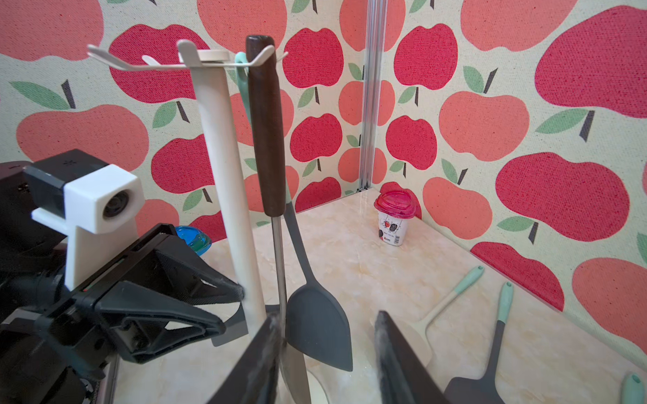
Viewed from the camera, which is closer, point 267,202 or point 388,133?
point 267,202

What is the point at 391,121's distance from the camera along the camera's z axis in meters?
0.715

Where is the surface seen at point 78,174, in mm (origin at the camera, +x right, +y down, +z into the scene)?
(-148, -16, 142)

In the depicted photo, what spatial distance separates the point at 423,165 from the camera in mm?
657

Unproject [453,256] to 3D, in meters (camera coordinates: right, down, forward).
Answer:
(0.309, 0.121, 0.563)

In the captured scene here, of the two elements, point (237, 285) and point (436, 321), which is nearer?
point (237, 285)

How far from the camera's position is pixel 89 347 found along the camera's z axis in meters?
0.161

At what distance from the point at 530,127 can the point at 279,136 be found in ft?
1.731

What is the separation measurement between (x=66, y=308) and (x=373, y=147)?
2.558 feet

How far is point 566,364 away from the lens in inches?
14.77

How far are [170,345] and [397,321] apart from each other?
0.373 metres

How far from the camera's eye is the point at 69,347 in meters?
0.153

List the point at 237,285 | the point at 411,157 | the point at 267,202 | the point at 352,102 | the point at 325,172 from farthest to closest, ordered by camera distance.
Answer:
the point at 325,172, the point at 352,102, the point at 411,157, the point at 237,285, the point at 267,202

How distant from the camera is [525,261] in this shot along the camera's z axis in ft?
1.651

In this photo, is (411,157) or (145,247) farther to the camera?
(411,157)

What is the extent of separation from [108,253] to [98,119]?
17.26 inches

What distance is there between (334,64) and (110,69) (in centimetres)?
49.9

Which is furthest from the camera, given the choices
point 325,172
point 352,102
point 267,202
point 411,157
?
point 325,172

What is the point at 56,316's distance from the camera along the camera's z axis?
152 millimetres

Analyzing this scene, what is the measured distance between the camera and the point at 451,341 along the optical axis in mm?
408

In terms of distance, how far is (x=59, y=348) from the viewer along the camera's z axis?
0.153 m

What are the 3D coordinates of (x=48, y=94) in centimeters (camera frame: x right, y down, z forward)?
(-48.7, -17.7, 41.1)

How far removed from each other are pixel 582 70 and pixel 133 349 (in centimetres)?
65.5
